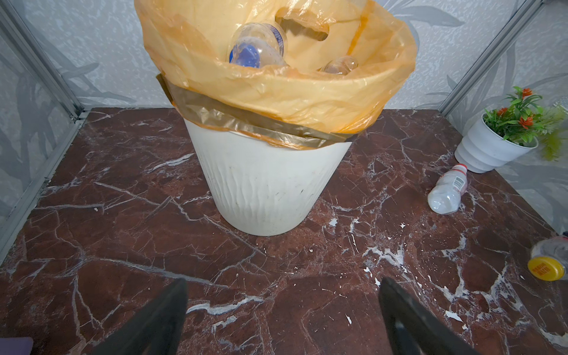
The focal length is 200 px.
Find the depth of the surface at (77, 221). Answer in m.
Somewhere near 0.345m.
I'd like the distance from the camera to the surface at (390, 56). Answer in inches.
It's roughly 7.8in from the lens.
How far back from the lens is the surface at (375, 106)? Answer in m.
0.177m, roughly.
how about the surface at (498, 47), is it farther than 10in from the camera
yes
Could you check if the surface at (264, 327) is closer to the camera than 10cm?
no
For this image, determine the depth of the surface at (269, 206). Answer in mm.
Close to 278mm.
